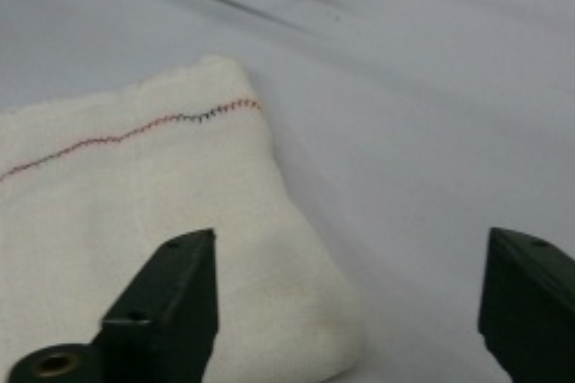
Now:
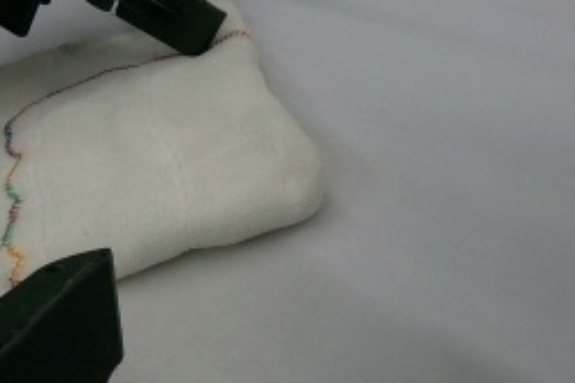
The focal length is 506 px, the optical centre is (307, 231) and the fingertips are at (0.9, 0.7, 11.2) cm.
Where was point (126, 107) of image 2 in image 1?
[109, 202]
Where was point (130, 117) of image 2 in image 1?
[115, 217]
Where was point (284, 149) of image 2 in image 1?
[315, 293]
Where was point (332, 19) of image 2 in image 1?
[354, 84]
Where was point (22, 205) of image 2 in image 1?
out of view
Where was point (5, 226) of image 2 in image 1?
out of view
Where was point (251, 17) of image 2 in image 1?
[259, 77]
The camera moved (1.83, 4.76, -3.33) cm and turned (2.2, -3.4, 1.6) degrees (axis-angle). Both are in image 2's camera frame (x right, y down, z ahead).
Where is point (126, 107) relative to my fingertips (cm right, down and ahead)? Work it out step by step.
In image 1: (109, 202)
Lens distortion: small
With the camera's turn undone = (109, 202) rotated by (-2.2, 3.4, -1.6) degrees = (143, 227)
Parallax in y = 227 - 107 = 120 px
Pixels from centre = 227 - 231 = -4 px
Depth = (focal length * move down - pixels from centre * move ahead) / parallax = (506 * 4.76 - (-4) * (-3.33)) / 120 = (2408.56 - 13.32) / 120 = 2395.24 / 120 = 20.0 cm
Right of the camera = (x - centre x) * depth / focal length = (126 - 307) * 20.0 / 506 = -7.2 cm
Down from the camera = (y - centre y) * depth / focal length = (107 - 231) * 20.0 / 506 = -4.9 cm
From the fingertips = (right, down, depth) - fingertips = (-7.2, -4.9, 20.0) - (0.9, 0.7, 11.2) = (-8.1, -5.6, 8.8) cm
Would the fingertips close on that exact spot? no
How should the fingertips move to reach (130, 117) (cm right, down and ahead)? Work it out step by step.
In image 1: (115, 217)
Lens distortion: small
With the camera's turn undone = (115, 217) rotated by (-2.2, 3.4, -1.6) degrees = (149, 241)
Parallax in y = 241 - 117 = 124 px
Pixels from centre = 241 - 231 = 10 px
Depth = (focal length * move down - pixels from centre * move ahead) / parallax = (506 * 4.76 - 10 * (-3.33)) / 124 = (2408.56 - (-33.3)) / 124 = 2441.86 / 124 = 19.7 cm
Right of the camera = (x - centre x) * depth / focal length = (130 - 307) * 19.7 / 506 = -6.9 cm
Down from the camera = (y - centre y) * depth / focal length = (117 - 231) * 19.7 / 506 = -4.4 cm
From the fingertips = (right, down, depth) - fingertips = (-6.9, -4.4, 19.7) - (0.9, 0.7, 11.2) = (-7.8, -5.1, 8.5) cm
Would the fingertips close on that exact spot? no
